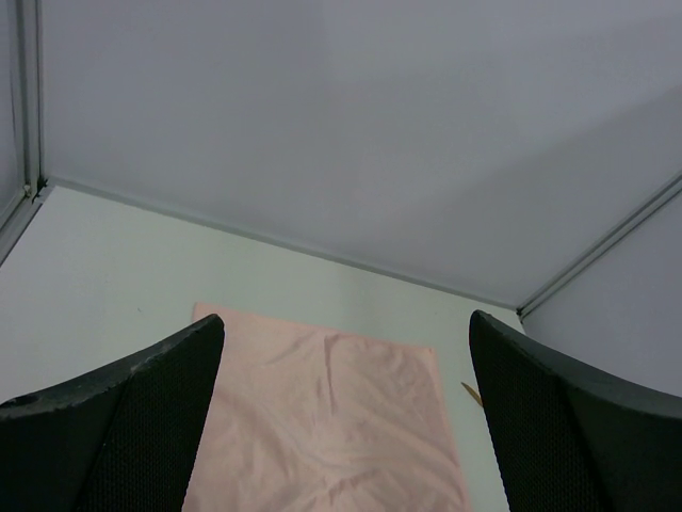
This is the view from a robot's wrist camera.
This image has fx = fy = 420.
> For the log: distance between pixel column 60, row 202 and pixel column 549, row 462 (centimeters)?
85.1 cm
> Does pixel column 534, row 338 or pixel column 477, row 160 sit farther from the camera?
Pixel column 534, row 338
> Camera-to-pixel column 346, row 290 range (centimeters)?
89.9 cm
